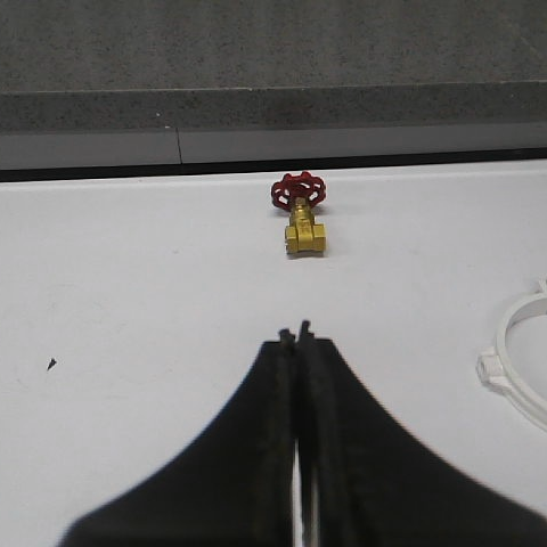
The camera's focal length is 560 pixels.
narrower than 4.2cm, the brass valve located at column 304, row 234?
yes
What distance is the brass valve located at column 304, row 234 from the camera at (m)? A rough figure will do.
About 0.48m from the camera.
